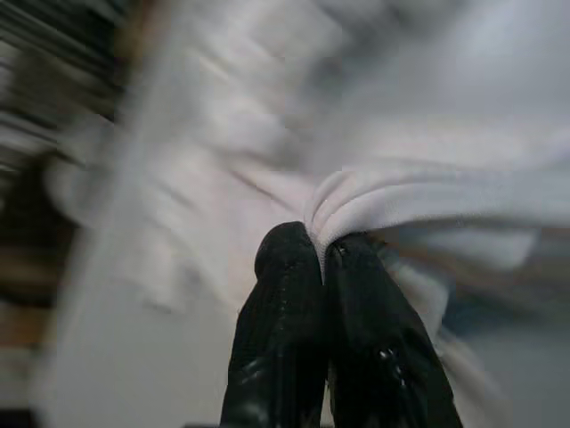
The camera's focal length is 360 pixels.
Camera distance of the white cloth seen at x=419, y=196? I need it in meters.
0.082 meters
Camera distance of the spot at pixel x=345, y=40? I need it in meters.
0.251 meters
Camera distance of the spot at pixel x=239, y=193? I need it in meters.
0.283 meters
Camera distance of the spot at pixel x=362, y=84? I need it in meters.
0.256 meters
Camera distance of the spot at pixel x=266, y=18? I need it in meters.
0.255 meters
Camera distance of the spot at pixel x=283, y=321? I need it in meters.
0.059 meters
